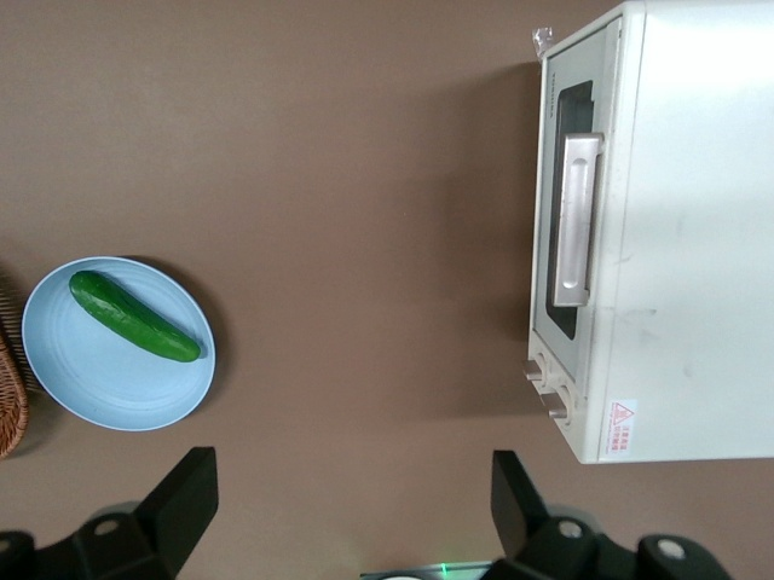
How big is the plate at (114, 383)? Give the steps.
True span ≈ 22.8 cm
Edge pixels: (29, 298), (208, 388)
Apparent span = √((208 − 29)² + (388 − 298)²) = 200 px
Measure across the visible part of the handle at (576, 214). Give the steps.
True span ≈ 13.1 cm
Edge pixels: (568, 306), (584, 135)
Apparent span = √((584 − 568)² + (306 − 135)²) = 172 px
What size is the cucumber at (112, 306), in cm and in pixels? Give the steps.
True span ≈ 16.1 cm
Edge pixels: (71, 276), (188, 362)
Apparent span = √((188 − 71)² + (362 − 276)²) = 145 px
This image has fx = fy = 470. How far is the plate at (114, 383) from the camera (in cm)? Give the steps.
Distance = focal length × true span ÷ apparent span = 470 × 22.8 ÷ 200 = 53.6 cm
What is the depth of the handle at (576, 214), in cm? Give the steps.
Distance = focal length × true span ÷ apparent span = 470 × 13.1 ÷ 172 = 35.8 cm
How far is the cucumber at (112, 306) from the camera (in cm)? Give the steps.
Distance = focal length × true span ÷ apparent span = 470 × 16.1 ÷ 145 = 52.2 cm
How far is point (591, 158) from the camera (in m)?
0.34
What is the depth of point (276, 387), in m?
0.60
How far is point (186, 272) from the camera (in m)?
0.55
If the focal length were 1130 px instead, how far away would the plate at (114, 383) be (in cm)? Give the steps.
Distance = focal length × true span ÷ apparent span = 1130 × 22.8 ÷ 200 = 128.8 cm
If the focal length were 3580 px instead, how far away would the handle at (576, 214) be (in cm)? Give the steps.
Distance = focal length × true span ÷ apparent span = 3580 × 13.1 ÷ 172 = 272.7 cm
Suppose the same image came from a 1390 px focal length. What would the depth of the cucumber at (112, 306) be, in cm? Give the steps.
Distance = focal length × true span ÷ apparent span = 1390 × 16.1 ÷ 145 = 154.3 cm
